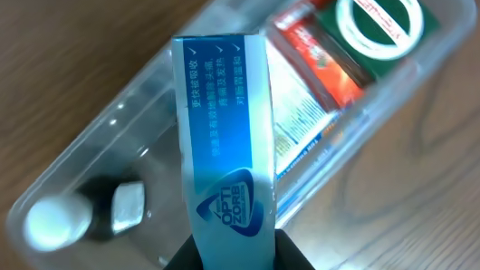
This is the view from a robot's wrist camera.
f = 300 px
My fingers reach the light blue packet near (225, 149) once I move zero centimetres to the left, four centimetres up and one centimetre back.
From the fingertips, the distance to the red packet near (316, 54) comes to seventeen centimetres.
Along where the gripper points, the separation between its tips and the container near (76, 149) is eleven centimetres.
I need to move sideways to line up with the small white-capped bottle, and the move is ten centimetres to the left.
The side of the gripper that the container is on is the left.
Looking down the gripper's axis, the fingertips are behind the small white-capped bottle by six centimetres.
